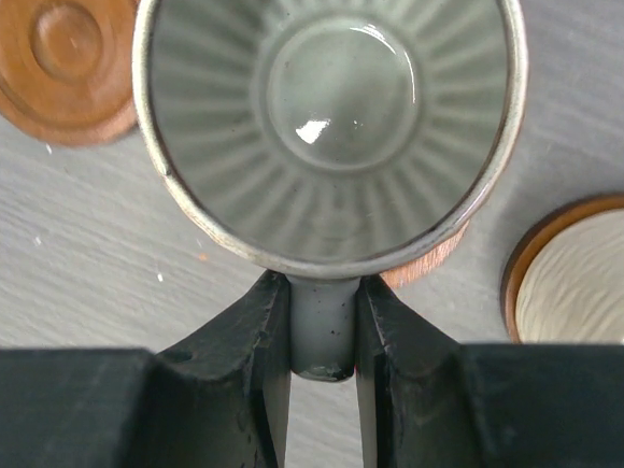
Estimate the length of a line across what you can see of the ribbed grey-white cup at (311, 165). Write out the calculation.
Physical span ≈ 8.2 cm
Endpoints: (155, 165), (504, 165)
Apparent span = 504 - 155 = 349 px
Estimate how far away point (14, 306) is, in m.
0.285
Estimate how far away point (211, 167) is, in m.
0.120
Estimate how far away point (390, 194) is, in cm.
13.3
